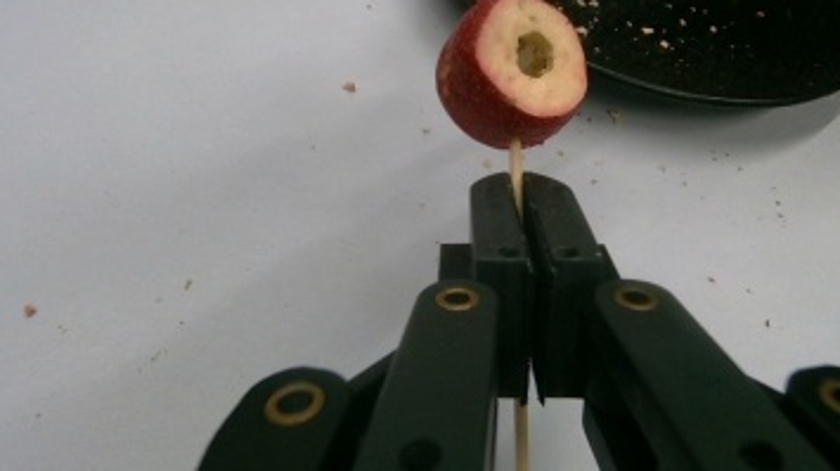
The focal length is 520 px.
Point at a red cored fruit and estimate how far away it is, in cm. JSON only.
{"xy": [509, 69], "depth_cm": 8.4}
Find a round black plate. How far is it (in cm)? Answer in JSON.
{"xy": [715, 3], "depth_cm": 23.3}
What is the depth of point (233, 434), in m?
0.05
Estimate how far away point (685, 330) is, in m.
0.06
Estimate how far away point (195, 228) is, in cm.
14.2
